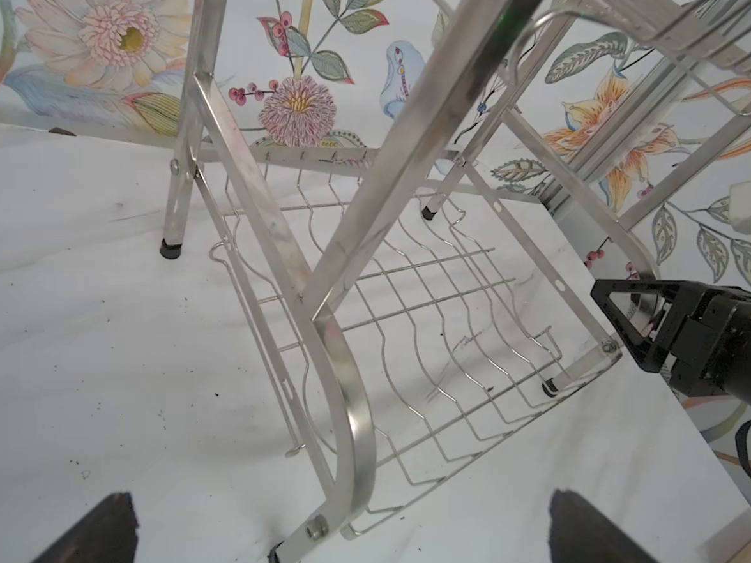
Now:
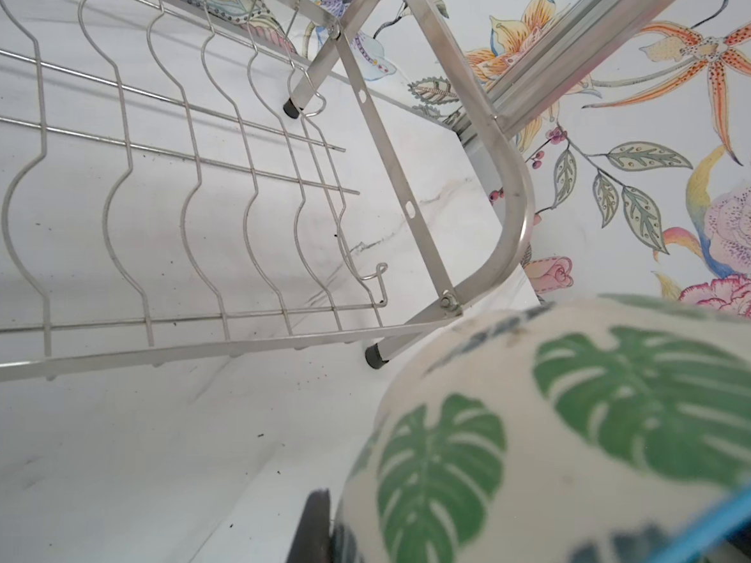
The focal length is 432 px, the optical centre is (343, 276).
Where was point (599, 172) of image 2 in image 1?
[702, 227]
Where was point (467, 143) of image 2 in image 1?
[555, 211]
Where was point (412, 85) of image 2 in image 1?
[494, 171]
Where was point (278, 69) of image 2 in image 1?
hidden
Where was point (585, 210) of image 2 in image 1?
[692, 266]
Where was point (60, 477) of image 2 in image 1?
[275, 553]
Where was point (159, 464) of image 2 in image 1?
[334, 542]
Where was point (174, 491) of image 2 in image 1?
out of view
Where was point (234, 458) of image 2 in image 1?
[385, 537]
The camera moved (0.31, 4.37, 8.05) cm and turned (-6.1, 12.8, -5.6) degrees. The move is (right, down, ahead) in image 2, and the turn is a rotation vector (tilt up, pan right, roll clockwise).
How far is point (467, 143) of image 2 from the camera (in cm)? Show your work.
Same point in image 1: (555, 211)
Lens distortion: small, but non-square pixels can throw off triangulation
Depth by eye: about 70.7 cm
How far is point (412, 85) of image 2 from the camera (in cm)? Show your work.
Same point in image 1: (494, 171)
Lens distortion: small, but non-square pixels can throw off triangulation
Depth by eye: about 61.8 cm
